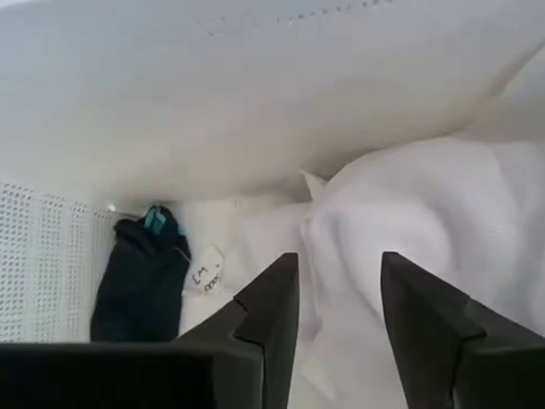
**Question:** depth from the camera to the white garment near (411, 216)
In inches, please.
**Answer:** 7.0

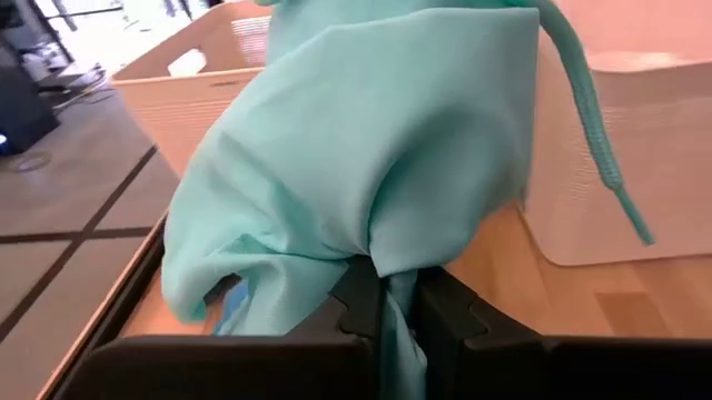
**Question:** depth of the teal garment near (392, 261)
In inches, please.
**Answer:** 3.4

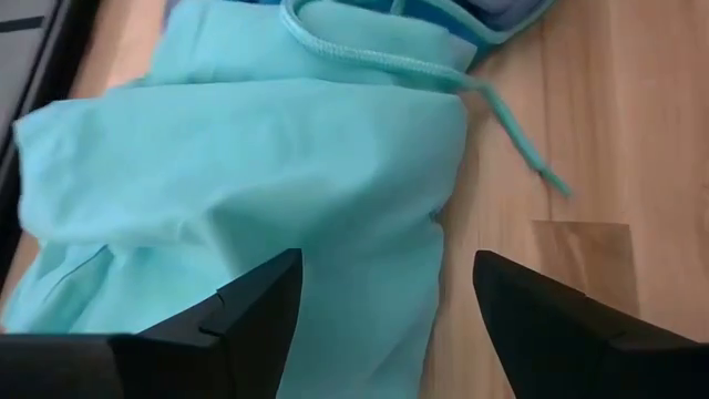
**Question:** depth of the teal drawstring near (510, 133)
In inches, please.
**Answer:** 7.1

